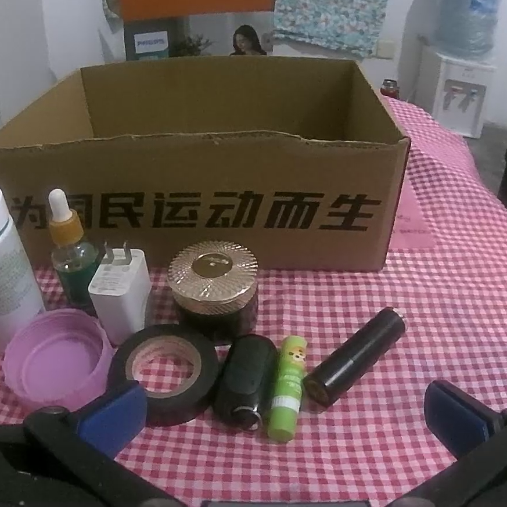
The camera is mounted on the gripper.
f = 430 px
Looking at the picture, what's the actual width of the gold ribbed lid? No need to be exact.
0.05 m
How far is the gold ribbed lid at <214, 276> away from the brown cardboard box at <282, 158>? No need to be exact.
0.08 m
